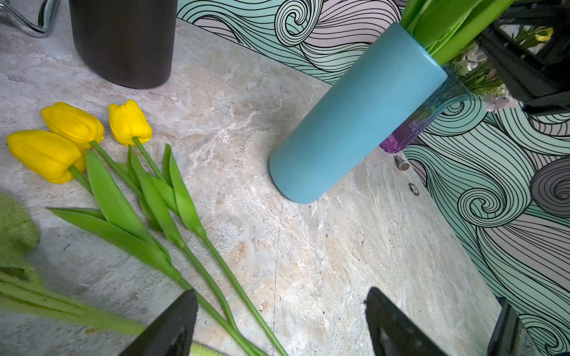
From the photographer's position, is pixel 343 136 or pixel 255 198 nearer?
pixel 343 136

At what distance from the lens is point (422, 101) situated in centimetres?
19.5

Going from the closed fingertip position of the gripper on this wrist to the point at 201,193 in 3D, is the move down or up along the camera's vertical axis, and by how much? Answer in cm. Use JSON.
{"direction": "up", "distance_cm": 3.7}

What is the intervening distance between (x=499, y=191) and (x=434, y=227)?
23.7cm

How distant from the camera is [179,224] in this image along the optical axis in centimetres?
21.4

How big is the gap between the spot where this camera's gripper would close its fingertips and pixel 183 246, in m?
0.138

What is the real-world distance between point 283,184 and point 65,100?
0.263 meters

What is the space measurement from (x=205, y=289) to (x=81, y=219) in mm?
120

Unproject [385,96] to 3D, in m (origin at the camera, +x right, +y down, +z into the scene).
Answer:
(0.100, -0.076, 0.191)

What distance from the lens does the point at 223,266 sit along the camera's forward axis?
0.207m

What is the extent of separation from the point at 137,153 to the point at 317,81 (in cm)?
54.6

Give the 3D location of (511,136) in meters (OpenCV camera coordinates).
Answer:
(0.645, -0.120, 0.560)

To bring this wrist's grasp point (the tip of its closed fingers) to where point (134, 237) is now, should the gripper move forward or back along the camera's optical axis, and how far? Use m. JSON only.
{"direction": "forward", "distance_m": 0.075}

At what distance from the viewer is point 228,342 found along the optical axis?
18.6cm

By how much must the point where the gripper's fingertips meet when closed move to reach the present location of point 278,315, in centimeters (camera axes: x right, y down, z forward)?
(-0.3, 8.9, 12.6)

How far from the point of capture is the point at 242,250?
0.236m

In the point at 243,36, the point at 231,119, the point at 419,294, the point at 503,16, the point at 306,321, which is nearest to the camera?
the point at 503,16

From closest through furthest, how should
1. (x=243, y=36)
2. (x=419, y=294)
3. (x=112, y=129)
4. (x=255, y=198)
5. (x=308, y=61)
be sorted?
1. (x=112, y=129)
2. (x=255, y=198)
3. (x=419, y=294)
4. (x=243, y=36)
5. (x=308, y=61)

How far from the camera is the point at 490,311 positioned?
0.484 meters

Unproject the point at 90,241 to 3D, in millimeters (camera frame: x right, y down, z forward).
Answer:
(-164, 48, 171)

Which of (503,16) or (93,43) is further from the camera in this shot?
(93,43)

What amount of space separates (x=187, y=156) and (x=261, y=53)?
1.385 ft

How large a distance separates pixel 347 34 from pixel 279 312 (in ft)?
2.264

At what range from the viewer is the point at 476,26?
0.493 ft

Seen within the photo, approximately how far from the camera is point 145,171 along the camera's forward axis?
20.3cm

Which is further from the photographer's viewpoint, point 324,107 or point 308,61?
point 308,61

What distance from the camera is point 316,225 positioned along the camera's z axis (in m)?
0.319
